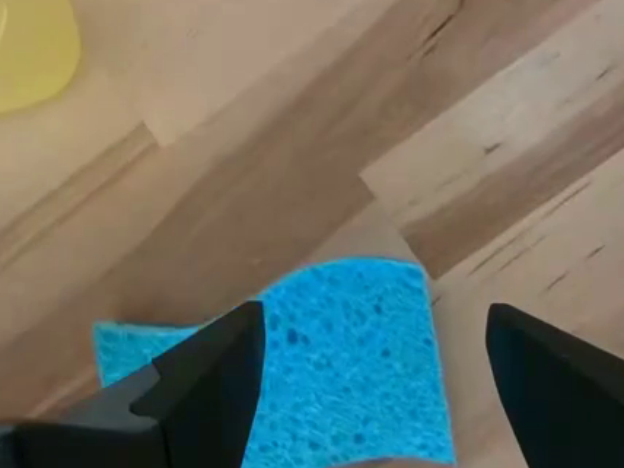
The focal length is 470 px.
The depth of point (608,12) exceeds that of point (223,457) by 6.7cm.
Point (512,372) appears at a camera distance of 9.0cm.
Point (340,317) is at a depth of 14.2cm.
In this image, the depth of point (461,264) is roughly 15.6cm.
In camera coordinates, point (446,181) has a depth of 15.4cm.
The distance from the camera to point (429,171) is 15.4cm.
